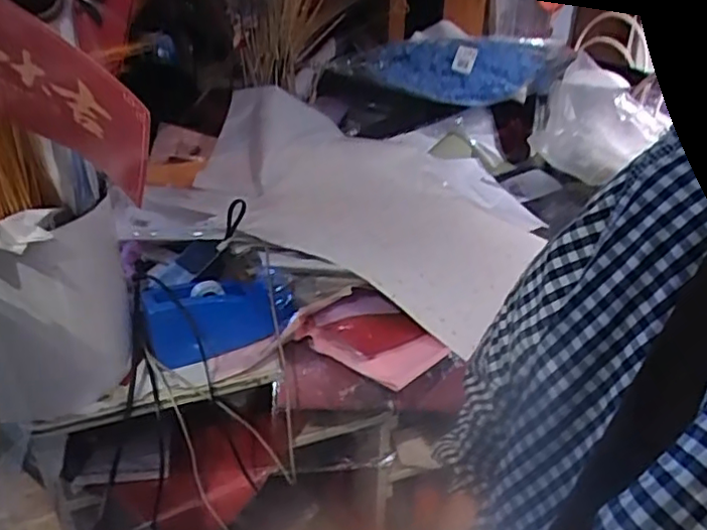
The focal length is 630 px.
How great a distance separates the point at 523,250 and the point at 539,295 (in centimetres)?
84.1

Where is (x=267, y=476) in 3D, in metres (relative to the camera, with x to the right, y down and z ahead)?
(-0.129, 0.317, 0.946)

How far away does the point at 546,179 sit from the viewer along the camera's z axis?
1338mm

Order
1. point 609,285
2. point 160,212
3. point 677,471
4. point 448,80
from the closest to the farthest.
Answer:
1. point 677,471
2. point 609,285
3. point 160,212
4. point 448,80

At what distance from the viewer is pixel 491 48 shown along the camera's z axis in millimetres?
1319

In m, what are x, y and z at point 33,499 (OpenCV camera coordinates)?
(-0.796, 0.583, 1.567)

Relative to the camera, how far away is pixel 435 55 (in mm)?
1296

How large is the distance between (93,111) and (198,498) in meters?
0.612

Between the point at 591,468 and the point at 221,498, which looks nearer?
the point at 591,468

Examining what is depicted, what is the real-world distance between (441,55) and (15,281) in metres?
0.927

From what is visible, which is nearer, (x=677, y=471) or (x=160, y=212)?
(x=677, y=471)

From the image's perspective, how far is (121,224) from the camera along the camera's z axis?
3.512 feet

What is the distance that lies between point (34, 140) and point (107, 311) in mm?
296

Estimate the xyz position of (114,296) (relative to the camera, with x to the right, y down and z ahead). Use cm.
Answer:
(-33.5, 4.4, 88.2)

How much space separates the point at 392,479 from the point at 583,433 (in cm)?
95.8

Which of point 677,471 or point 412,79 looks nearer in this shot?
point 677,471

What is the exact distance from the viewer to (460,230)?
1179 mm

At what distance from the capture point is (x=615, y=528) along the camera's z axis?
193 mm

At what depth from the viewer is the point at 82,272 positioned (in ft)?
2.585

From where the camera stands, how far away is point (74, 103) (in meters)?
0.511

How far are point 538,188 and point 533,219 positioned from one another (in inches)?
5.02

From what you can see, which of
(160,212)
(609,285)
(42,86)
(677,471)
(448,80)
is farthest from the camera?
(448,80)

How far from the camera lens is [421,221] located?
1.180 metres
